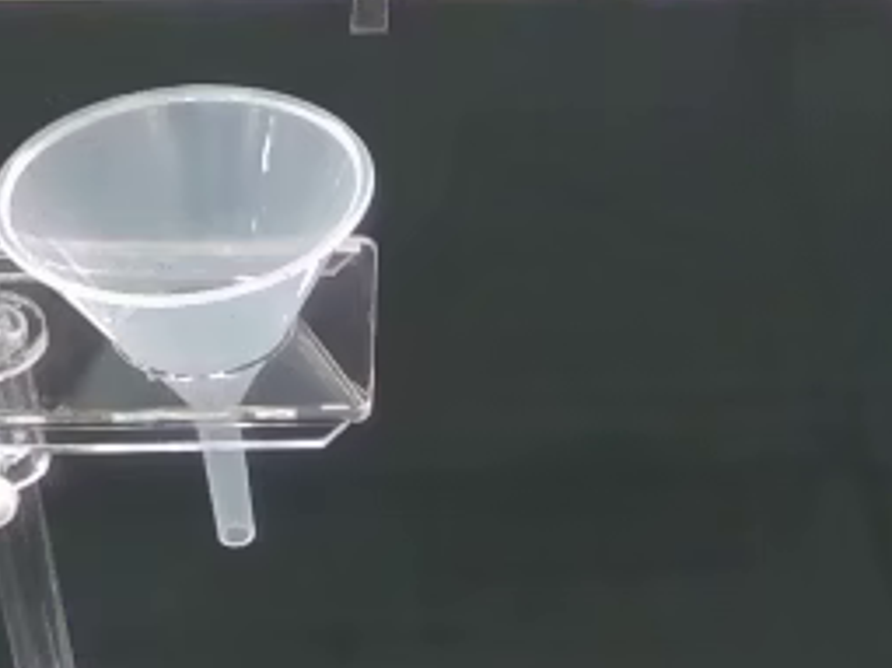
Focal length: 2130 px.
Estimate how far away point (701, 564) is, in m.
0.736
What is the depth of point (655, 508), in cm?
75.9
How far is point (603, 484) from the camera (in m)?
0.769
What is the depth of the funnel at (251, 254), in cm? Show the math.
True size ≈ 7.4 cm
Edges: (120, 355), (370, 164)
Size in the image = √((370 - 120)² + (355 - 164)²) = 315 px
Distance from the camera = focal length · true size / size in the image = 2130 · 7.4 / 315 = 50.0 cm
